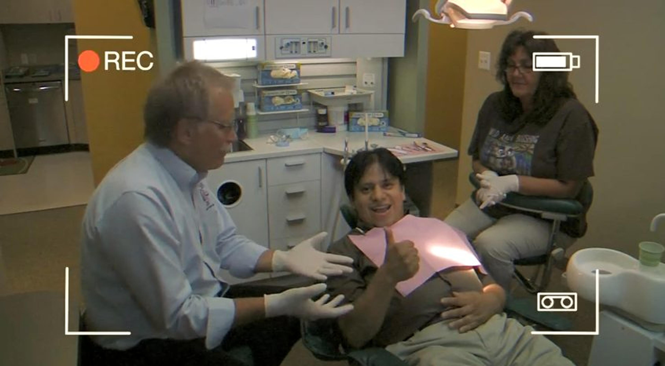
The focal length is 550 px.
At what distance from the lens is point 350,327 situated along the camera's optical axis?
133cm

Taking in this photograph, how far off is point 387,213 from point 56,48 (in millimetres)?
4706

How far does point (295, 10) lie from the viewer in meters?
2.42

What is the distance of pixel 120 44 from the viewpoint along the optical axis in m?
3.06

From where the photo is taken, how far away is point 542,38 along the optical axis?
1.91m

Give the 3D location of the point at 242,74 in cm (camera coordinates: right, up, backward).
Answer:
(-42, 51, -261)

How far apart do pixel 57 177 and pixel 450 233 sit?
3769 mm

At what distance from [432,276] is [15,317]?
3.14ft

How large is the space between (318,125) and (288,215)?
1.79 feet

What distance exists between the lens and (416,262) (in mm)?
1246

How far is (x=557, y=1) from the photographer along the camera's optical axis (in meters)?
2.60

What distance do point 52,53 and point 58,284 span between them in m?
3.30

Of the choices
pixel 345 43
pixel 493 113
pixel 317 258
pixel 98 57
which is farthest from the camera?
pixel 98 57

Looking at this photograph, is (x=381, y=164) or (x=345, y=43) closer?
(x=381, y=164)

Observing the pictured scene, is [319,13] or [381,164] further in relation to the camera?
[319,13]

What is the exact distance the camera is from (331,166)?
2.52m

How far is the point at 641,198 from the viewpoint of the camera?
7.80 ft

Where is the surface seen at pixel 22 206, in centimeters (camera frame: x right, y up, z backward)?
(-207, -16, -370)

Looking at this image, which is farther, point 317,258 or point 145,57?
point 145,57

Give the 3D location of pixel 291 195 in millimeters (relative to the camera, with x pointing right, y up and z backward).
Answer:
(-182, -55, -2488)

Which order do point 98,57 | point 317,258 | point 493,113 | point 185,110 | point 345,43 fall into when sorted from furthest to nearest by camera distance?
point 98,57 > point 345,43 > point 493,113 > point 317,258 > point 185,110

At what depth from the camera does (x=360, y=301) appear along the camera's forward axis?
131cm

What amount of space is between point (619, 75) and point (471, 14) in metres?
1.36
